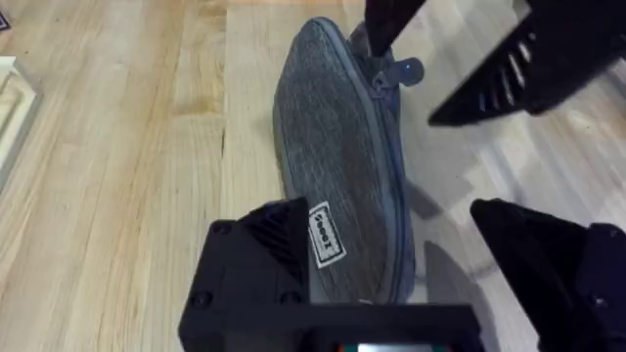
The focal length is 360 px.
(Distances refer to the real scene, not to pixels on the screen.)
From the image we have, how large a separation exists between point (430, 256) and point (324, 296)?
9.4 centimetres

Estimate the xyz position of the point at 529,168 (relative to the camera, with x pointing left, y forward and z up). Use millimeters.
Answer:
(-193, 313, 10)

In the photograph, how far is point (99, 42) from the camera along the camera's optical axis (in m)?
0.365

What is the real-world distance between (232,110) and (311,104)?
0.354 ft

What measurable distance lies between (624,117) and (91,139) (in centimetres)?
50.2

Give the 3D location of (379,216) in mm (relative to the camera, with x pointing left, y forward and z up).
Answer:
(-35, 181, -19)

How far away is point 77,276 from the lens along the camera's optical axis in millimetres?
240

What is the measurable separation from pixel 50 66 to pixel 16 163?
0.116m

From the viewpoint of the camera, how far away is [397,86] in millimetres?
225

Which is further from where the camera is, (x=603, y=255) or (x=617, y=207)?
(x=617, y=207)

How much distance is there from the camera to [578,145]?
33.2cm

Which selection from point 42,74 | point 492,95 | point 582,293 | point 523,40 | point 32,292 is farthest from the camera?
point 42,74

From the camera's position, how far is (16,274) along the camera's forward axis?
0.238m

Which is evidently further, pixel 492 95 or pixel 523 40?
pixel 492 95

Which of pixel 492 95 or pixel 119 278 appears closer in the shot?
pixel 492 95

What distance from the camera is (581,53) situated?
0.443 feet

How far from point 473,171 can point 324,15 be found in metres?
0.248

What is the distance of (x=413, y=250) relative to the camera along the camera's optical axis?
182mm

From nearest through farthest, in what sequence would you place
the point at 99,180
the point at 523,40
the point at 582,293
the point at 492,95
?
the point at 582,293, the point at 523,40, the point at 492,95, the point at 99,180

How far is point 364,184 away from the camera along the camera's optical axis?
0.640 ft

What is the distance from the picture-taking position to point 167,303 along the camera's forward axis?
0.234 metres

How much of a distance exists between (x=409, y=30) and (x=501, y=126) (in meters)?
0.156

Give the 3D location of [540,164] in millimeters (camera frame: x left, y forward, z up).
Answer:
(-205, 317, 13)
